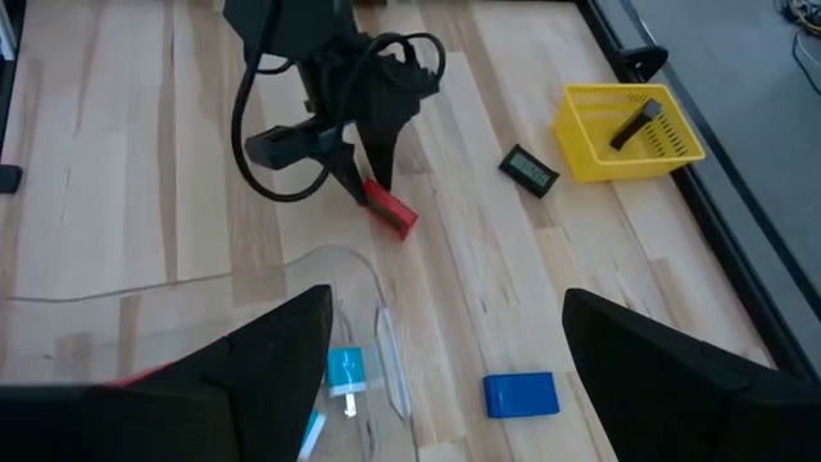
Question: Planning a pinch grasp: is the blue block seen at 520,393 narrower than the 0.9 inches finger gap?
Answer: No.

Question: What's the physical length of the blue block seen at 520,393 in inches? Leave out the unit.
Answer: 2.5

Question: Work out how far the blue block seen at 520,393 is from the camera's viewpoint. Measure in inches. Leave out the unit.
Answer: 14.3

